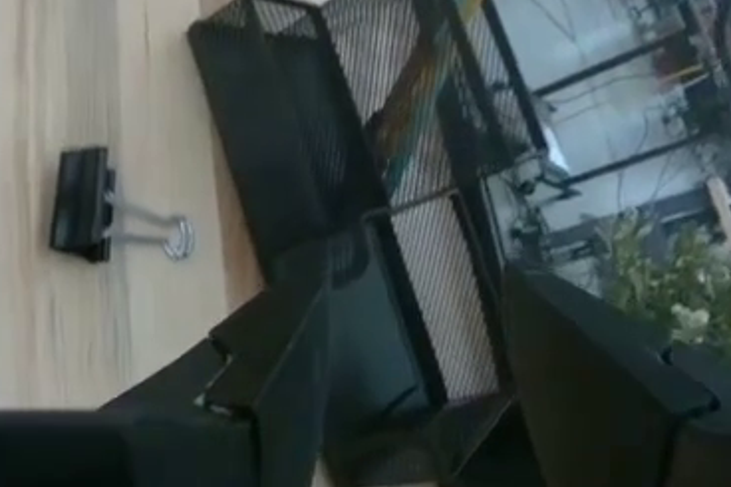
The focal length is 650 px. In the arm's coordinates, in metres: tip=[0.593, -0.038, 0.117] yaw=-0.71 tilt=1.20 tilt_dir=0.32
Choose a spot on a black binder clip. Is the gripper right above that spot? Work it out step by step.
Black binder clip: pixel (86, 199)
Going straight down, the gripper lands at: (17, 392)
Offset right in the picture ≈ -0.001 m
Offset up in the picture ≈ 0.057 m
Picture right, in the arm's axes = (cos(yaw), sin(yaw)) = (cos(-0.71), sin(-0.71)) = (0.758, -0.652)
Picture up, in the arm's axes = (-sin(yaw), cos(yaw)) = (0.652, 0.758)
Move = offset right * picture right + offset up * picture up = -0.001 * (0.758, -0.652) + 0.057 * (0.652, 0.758) = (0.036, 0.044) m
Target = tip + move = (0.593, -0.038) + (0.036, 0.044) = (0.629, 0.006) m
Distance to move = sqrt(0.036^2 + 0.044^2) = 0.057 m
Lined up (within 0.02 m)? 0.057 >= 0.02, so no
